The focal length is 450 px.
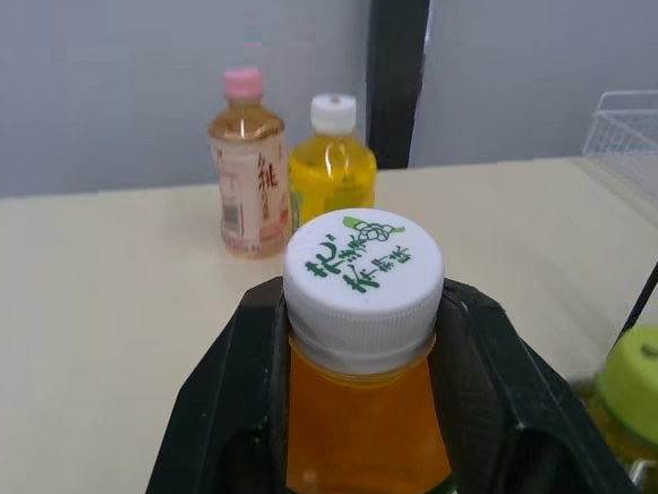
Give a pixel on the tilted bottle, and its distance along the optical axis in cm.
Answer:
[364,426], 8.7 cm

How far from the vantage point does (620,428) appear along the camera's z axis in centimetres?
11.8

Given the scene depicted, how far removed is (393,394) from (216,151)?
0.963 ft

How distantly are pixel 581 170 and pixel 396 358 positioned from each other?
0.58 m

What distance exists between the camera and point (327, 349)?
80mm

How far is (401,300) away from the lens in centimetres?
7.6

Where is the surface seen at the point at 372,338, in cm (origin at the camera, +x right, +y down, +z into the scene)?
(0.7, 1.6, 7.6)

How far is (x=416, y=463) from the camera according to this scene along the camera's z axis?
94mm

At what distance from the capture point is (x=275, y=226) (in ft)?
1.25

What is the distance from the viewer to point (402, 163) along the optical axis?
0.70 meters

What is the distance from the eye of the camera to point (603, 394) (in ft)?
0.40

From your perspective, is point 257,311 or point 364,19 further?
point 364,19

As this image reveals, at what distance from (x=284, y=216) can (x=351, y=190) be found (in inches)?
4.29

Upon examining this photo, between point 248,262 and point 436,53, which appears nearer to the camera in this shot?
point 248,262

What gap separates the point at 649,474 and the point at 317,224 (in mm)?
108

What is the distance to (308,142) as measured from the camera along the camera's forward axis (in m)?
0.30

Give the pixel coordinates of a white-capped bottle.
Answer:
[364,348]

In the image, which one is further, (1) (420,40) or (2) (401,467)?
(1) (420,40)

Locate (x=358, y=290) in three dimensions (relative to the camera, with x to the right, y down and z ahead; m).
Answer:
(0.005, 0.008, 0.078)
